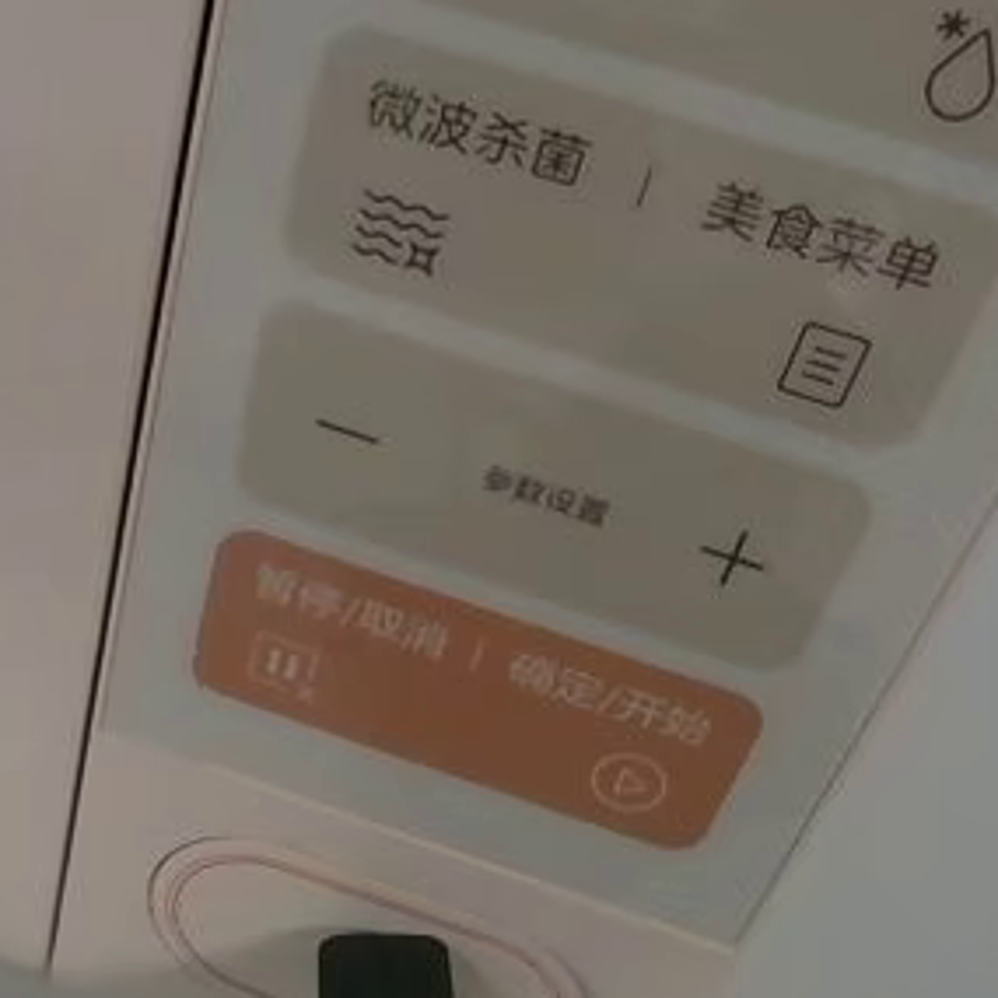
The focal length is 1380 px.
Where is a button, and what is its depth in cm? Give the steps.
Pixel: (590, 506)
Endpoints: (255, 394), (830, 586)
Size in the image = sqrt((830 - 255)^2 + (586 - 394)^2) = 606 px
Physical size: about 5.8 cm
Depth = focal length * physical size / size in the image = 1380 * 5.8 / 606 = 13.2 cm
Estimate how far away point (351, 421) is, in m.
0.134
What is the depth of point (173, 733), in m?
0.161
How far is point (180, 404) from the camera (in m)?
0.138
